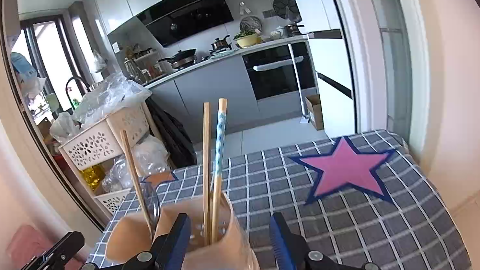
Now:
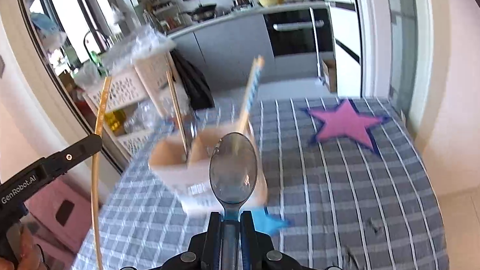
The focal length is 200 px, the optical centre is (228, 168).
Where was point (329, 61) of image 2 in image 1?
[313, 97]
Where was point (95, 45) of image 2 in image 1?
[77, 93]
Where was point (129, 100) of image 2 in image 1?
[103, 156]
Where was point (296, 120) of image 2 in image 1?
[288, 174]
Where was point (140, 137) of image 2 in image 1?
[119, 196]
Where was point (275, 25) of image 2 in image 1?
[255, 66]
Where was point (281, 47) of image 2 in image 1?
[262, 89]
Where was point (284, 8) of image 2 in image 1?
[263, 47]
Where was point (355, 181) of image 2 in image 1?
[369, 243]
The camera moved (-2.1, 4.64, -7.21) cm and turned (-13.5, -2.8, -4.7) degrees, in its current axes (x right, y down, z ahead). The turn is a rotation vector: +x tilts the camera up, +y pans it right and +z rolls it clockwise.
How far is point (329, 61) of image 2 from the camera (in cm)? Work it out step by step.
Match in image 1: (313, 97)
Lens distortion: too large to triangulate
Depth by eye ≈ 141.5 cm
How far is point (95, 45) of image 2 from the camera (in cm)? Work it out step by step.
Match in image 1: (77, 93)
Lens distortion: too large to triangulate
Depth by eye ≈ 146.8 cm
